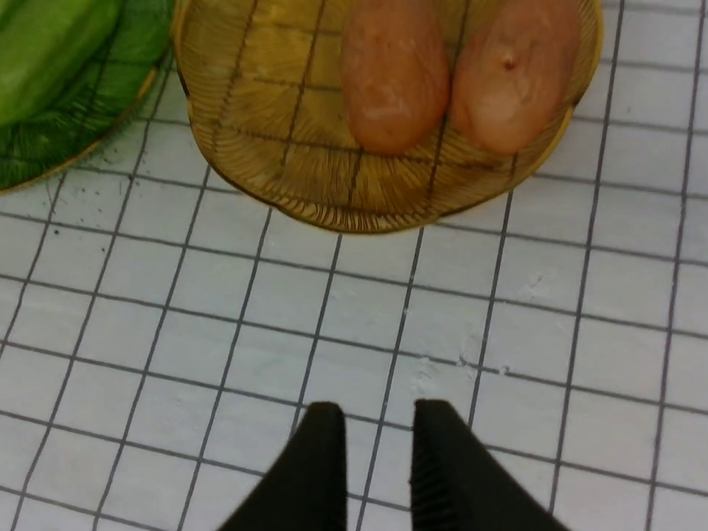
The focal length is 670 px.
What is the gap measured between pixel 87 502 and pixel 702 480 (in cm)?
33.2

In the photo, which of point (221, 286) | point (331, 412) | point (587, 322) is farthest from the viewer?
point (221, 286)

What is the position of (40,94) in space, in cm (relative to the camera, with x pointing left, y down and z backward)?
(20.2, -11.1, -43.6)

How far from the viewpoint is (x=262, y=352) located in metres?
0.39

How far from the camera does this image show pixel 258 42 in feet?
1.49

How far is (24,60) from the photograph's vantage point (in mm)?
422

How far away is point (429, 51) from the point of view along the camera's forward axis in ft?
1.22

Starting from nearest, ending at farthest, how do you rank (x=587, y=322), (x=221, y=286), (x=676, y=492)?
(x=676, y=492) < (x=587, y=322) < (x=221, y=286)

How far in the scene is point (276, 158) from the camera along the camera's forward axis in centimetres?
42.7

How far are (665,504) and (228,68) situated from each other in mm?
362

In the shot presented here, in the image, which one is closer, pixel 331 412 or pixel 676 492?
pixel 331 412

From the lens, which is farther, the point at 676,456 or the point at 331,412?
the point at 676,456

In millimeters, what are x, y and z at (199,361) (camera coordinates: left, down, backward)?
(92, 57, -397)

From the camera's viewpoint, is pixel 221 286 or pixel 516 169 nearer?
pixel 516 169

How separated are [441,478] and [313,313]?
312 millimetres

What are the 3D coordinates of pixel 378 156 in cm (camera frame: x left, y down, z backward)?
(-1.5, -6.8, -41.9)

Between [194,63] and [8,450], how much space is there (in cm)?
26.0

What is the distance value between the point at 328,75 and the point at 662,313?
0.25 metres

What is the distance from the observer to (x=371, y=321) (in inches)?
15.36

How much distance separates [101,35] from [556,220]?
319 mm

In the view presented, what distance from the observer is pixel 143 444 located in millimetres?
386

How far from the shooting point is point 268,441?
376 millimetres

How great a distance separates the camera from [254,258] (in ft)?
1.35
